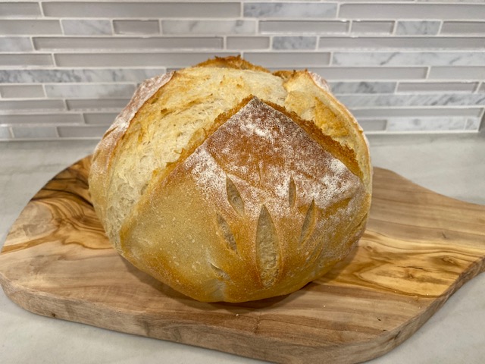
Prompt: Determine whether the bread loaf at pixel (233, 180) is narrower than 14 centimeters.
Response: no

Prompt: If you measured the gray tile at pixel (127, 43) with a tape, what would you get along its longest side in centimetres? No need to be exact. Tell me briefly.
Response: I make the gray tile at pixel (127, 43) about 20 centimeters.

Prompt: From the image, estimate how long the leaf-shaped score mark at pixel (267, 248) really is. Measure in centimetres. No need to be exact. Tell me briefly.
Response: 6 centimeters or so.

Prompt: Identify whichever of the bread loaf at pixel (233, 180) and the gray tile at pixel (127, 43) lies farther from the camera. Tell me briefly.
Response: The gray tile.

Prompt: Is the leaf-shaped score mark at pixel (267, 248) more than 3 centimeters wide, edge to edge?
Response: no

Prompt: Give the 3D distance separating the leaf-shaped score mark at pixel (267, 248) and the bread loaf at pixel (233, 180). Measure in centimetres. No need to be exact. Tell me briefly.
Response: Straight line: 6 centimeters.

Prompt: how far away is the leaf-shaped score mark at pixel (267, 248) from the camera in this shot
Measure in centimetres. No need to be exact. Tell me briefly.
Response: It's 52 centimeters away.

